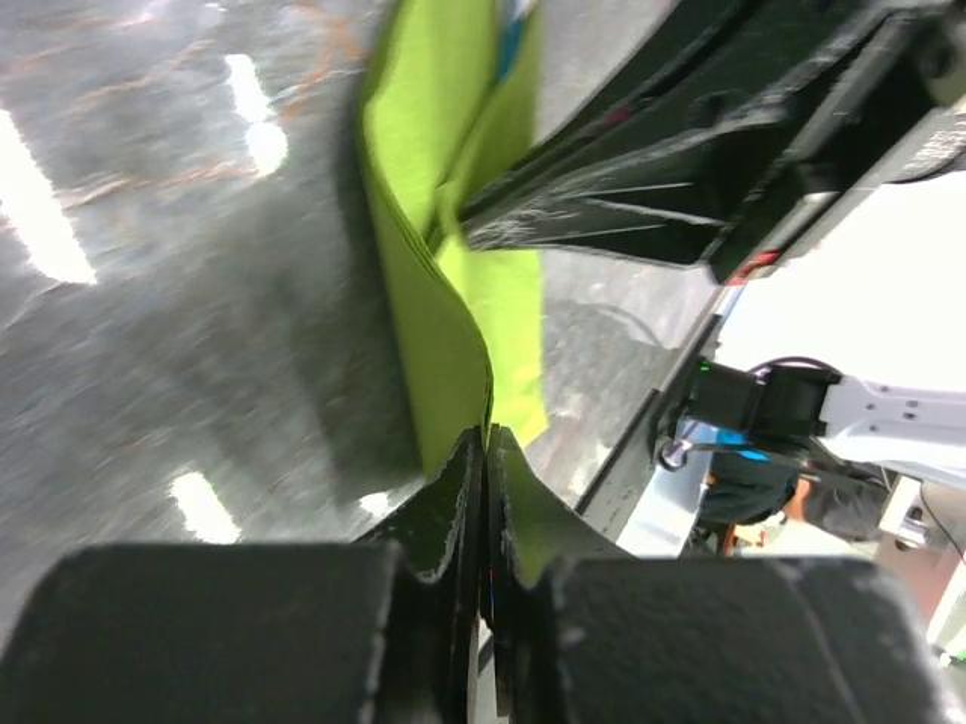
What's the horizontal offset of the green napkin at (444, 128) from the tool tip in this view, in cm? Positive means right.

-1.2

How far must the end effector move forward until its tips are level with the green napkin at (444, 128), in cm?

8.3

